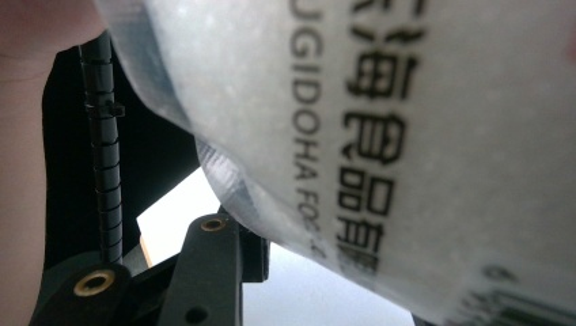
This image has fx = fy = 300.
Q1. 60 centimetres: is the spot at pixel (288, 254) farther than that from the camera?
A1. no

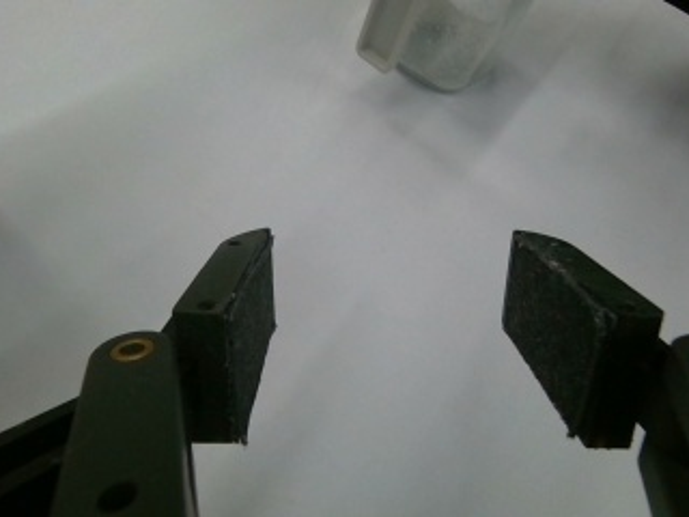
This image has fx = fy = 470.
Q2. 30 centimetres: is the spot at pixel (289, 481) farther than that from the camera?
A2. no

